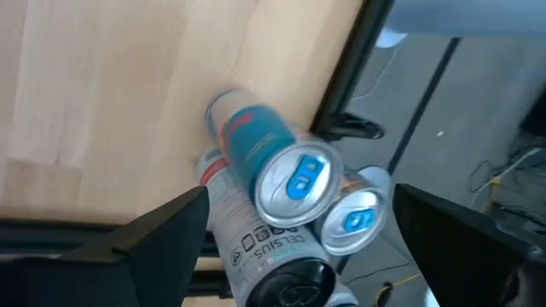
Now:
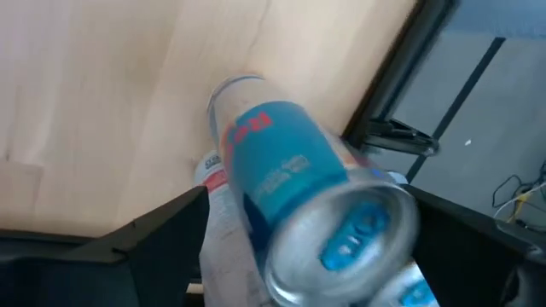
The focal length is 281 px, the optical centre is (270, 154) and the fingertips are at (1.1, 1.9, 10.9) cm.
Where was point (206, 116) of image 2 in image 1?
[204, 121]
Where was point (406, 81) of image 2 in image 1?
[354, 79]
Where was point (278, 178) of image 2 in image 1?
[258, 148]
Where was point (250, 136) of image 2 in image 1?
[239, 127]
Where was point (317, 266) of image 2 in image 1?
[286, 197]
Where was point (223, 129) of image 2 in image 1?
[220, 127]
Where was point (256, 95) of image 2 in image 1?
[240, 101]
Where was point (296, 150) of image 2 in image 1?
[267, 131]
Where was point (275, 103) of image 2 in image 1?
[254, 105]
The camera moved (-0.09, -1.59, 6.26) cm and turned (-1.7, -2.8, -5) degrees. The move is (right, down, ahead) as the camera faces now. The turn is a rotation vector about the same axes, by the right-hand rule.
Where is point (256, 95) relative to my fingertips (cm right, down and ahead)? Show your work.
In image 1: (240, 101)
Lens distortion: small
Corrected for the turn = (240, 101) rotated by (1.7, 2.8, 5) degrees = (259, 91)
Parallax in y = 91 − 95 = -4 px, too small to triangulate
Depth ≈ 15.1 cm
Right of the camera = (x − centre x) × depth ÷ focal length = (256 − 270) × 15.1 ÷ 281 = -0.8 cm
Down from the camera = (y − centre y) × depth ÷ focal length = (95 − 154) × 15.1 ÷ 281 = -3.2 cm
Offset = (right, down, depth) − fingertips = (-0.8, -3.2, 15.1) − (1.1, 1.9, 10.9) = (-1.9, -5.1, 4.2) cm
If I closed now, would that point be between the fingertips? no
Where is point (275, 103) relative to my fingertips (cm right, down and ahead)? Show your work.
In image 1: (254, 105)
Lens distortion: small
Corrected for the turn = (254, 105) rotated by (1.7, 2.8, 5) degrees = (272, 96)
Parallax in y = 96 − 103 = -7 px, too small to triangulate
Depth ≈ 13.8 cm
Right of the camera = (x − centre x) × depth ÷ focal length = (275 − 270) × 13.8 ÷ 281 = 0.2 cm
Down from the camera = (y − centre y) × depth ÷ focal length = (103 − 154) × 13.8 ÷ 281 = -2.5 cm
Offset = (right, down, depth) − fingertips = (0.2, -2.5, 13.8) − (1.1, 1.9, 10.9) = (-0.9, -4.4, 2.9) cm
If I closed now, would that point be between the fingertips? no
